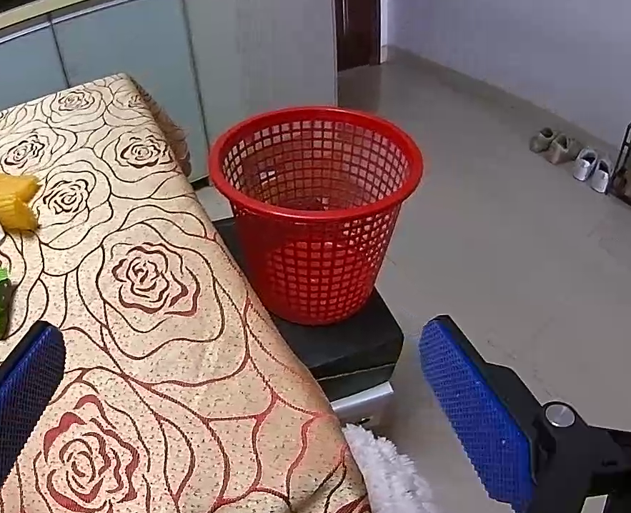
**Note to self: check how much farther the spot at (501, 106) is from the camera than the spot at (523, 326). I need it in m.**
0.884

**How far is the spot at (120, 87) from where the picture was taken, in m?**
0.552

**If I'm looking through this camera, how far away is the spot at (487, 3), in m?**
1.727

